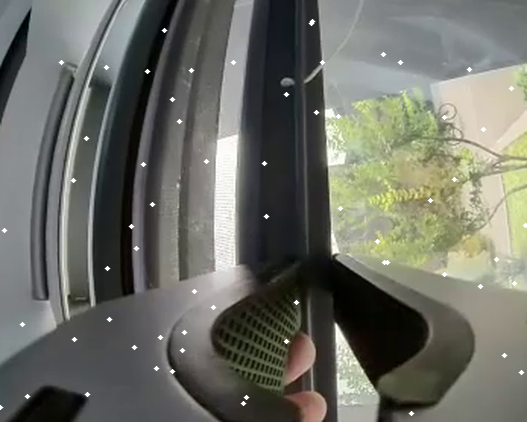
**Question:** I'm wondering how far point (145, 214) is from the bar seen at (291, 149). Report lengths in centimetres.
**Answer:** Roughly 19.7cm.

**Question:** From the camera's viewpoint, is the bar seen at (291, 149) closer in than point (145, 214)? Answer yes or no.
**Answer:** Yes.

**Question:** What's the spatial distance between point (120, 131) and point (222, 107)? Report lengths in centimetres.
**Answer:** Roughly 13.9cm.

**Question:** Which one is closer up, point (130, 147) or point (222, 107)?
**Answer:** Point (130, 147).

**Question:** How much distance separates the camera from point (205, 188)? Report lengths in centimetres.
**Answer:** Roughly 29.8cm.

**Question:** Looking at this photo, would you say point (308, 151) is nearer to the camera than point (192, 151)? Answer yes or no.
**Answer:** Yes.

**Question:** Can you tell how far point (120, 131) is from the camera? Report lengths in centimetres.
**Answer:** Roughly 24.1cm.

